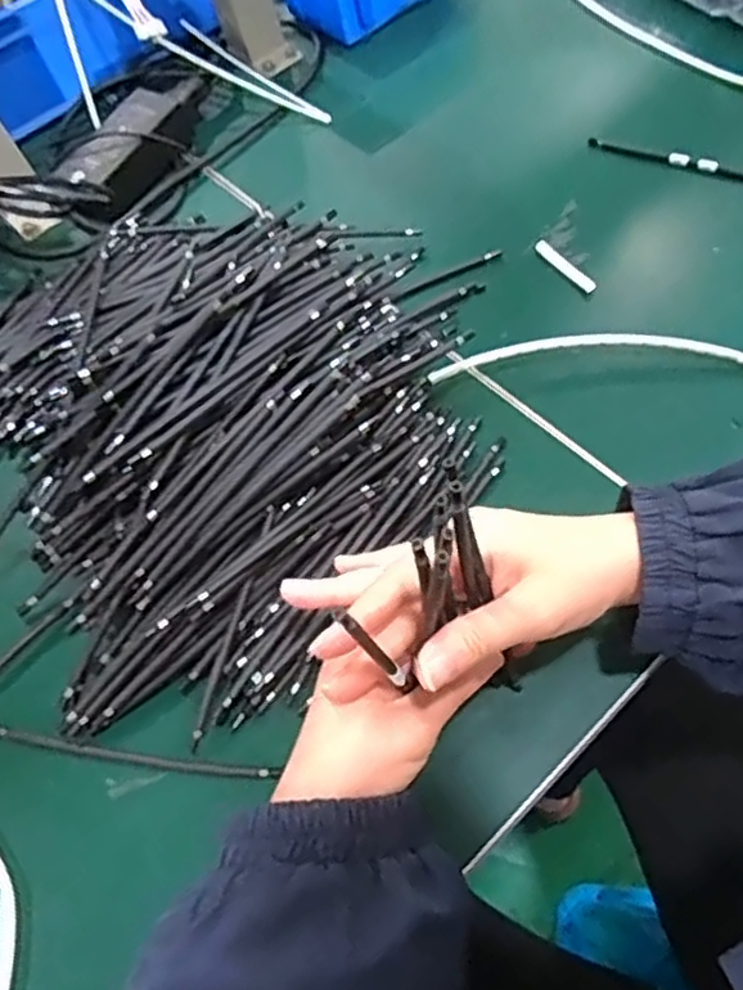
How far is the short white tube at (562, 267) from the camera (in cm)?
55.4
